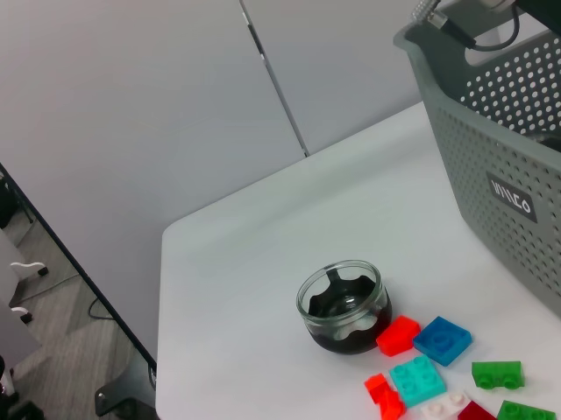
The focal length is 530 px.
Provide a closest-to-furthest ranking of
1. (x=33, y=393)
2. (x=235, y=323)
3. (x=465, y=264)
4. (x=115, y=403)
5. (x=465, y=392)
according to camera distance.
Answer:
(x=465, y=392) < (x=465, y=264) < (x=235, y=323) < (x=115, y=403) < (x=33, y=393)

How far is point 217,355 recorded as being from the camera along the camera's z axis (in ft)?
1.686

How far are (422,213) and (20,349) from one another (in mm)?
1969

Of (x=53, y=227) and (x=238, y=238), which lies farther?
(x=53, y=227)

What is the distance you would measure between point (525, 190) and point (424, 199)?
252 millimetres

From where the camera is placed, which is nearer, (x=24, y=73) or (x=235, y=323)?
(x=235, y=323)

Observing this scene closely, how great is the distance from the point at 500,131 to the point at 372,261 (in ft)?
0.770

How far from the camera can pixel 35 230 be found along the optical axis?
3314mm

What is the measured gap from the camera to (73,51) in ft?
2.270

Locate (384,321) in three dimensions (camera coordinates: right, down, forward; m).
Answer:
(0.080, 0.089, 0.431)

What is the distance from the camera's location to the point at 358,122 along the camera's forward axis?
81.0cm

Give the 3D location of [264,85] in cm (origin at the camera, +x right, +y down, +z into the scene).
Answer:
(-3.1, -18.2, 75.8)

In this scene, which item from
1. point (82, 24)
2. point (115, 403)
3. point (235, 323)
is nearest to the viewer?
point (235, 323)

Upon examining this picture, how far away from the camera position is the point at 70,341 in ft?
6.806

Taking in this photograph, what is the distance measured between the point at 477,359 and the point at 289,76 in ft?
1.619

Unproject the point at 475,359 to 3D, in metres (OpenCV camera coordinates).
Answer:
(0.140, 0.108, 0.394)

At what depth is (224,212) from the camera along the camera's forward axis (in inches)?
30.27

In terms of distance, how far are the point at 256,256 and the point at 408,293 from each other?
0.702 feet

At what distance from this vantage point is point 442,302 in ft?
1.487

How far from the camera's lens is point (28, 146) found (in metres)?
0.738

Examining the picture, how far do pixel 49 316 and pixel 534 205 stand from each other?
92.91 inches

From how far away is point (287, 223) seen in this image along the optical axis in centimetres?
66.9

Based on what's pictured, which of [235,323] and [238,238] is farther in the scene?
[238,238]
